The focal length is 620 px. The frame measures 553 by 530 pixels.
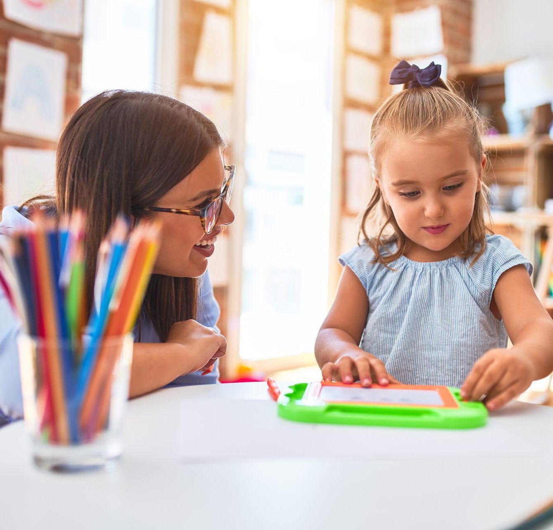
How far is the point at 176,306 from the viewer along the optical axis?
1079 millimetres

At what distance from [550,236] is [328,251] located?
1.28 m

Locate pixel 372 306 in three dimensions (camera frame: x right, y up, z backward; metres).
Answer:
(0.19, -0.08, -1.25)

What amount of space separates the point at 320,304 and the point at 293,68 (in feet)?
4.71

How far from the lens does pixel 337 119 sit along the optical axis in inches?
153

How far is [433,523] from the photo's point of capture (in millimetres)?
414

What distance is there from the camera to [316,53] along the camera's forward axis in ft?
12.6

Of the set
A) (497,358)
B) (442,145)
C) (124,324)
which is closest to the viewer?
(124,324)

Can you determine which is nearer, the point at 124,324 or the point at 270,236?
the point at 124,324

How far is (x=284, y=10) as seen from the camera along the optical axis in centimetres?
359

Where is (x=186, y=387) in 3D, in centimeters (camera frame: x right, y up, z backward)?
(-11, -15, -79)

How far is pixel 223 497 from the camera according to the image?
1.46ft

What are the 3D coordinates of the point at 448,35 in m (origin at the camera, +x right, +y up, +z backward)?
(1.07, 1.43, -3.88)

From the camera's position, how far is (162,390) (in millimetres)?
772

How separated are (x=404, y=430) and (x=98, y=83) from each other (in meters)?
2.43

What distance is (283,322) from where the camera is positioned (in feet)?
12.3

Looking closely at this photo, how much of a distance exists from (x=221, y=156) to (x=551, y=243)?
7.75ft

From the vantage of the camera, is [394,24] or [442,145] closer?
[442,145]

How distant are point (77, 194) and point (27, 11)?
5.44 ft

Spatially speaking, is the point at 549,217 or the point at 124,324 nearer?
the point at 124,324

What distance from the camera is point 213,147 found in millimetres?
1020

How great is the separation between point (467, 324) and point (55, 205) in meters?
0.75

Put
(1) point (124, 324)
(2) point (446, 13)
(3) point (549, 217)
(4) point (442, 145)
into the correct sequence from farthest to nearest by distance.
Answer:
(2) point (446, 13)
(3) point (549, 217)
(4) point (442, 145)
(1) point (124, 324)
